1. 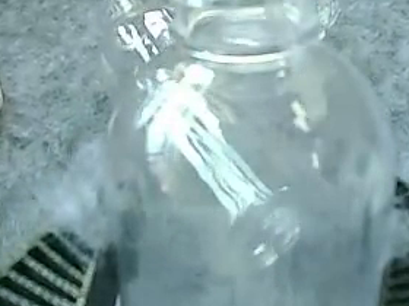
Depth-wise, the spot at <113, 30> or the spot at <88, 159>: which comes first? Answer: spot at <88, 159>
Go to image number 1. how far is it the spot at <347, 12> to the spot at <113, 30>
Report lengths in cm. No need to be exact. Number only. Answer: 10
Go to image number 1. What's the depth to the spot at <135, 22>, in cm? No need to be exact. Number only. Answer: 27
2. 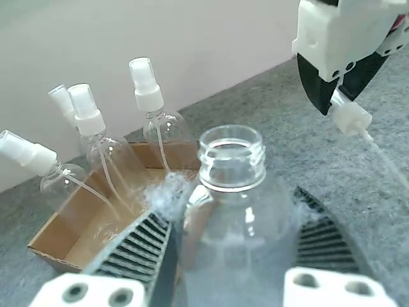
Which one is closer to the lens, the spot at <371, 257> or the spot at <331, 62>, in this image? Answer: spot at <331, 62>
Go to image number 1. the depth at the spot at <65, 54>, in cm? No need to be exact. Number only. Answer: 27
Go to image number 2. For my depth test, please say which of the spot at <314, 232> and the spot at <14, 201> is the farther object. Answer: spot at <14, 201>
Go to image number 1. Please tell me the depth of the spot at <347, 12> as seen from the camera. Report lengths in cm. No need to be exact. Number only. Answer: 26
